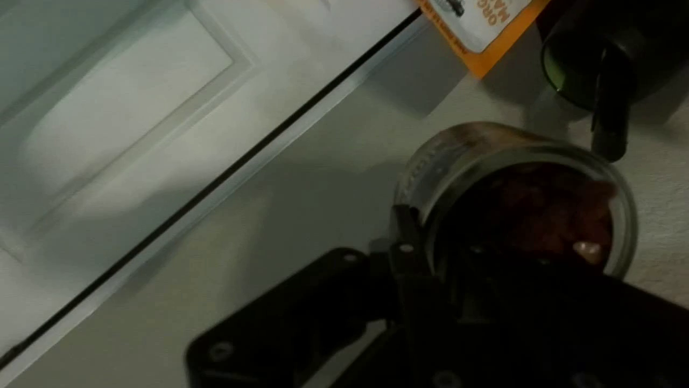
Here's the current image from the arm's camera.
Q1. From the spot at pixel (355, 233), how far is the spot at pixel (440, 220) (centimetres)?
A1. Close to 40.2 centimetres.

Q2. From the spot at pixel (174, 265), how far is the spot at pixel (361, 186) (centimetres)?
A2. Close to 37.0 centimetres.

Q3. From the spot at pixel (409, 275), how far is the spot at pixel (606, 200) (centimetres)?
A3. Close to 11.0 centimetres.

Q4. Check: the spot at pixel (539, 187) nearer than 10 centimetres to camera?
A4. No

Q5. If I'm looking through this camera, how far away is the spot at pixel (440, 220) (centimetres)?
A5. Maybe 16.1 centimetres.

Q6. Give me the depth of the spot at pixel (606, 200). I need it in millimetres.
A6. I'd estimate 167 millimetres.

